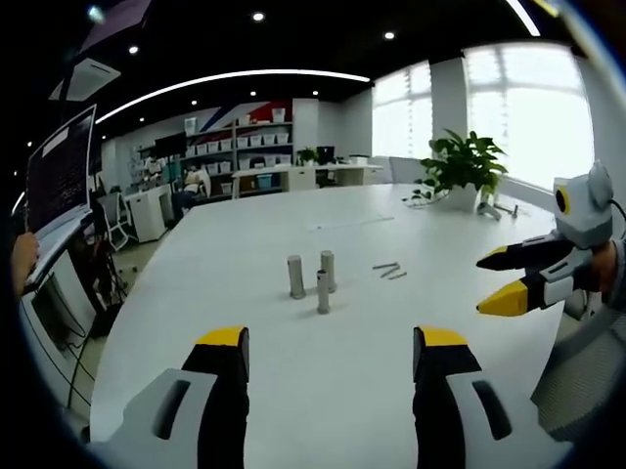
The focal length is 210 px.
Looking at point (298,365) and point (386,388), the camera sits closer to point (386,388).
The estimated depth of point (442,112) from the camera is 7.4 feet.
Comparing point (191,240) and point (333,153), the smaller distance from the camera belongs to point (191,240).
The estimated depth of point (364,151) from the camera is 14.9 feet.
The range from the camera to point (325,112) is 16.5 feet.
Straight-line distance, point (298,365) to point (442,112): 10.9 feet.
